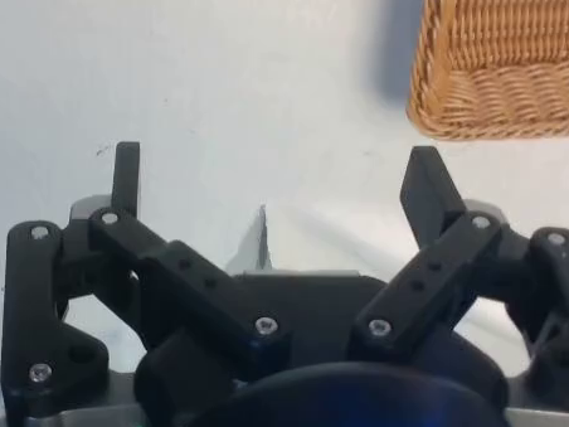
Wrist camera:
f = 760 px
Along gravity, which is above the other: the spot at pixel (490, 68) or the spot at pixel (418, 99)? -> The spot at pixel (418, 99)
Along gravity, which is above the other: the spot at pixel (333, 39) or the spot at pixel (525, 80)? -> The spot at pixel (525, 80)
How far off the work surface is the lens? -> 0.528 meters
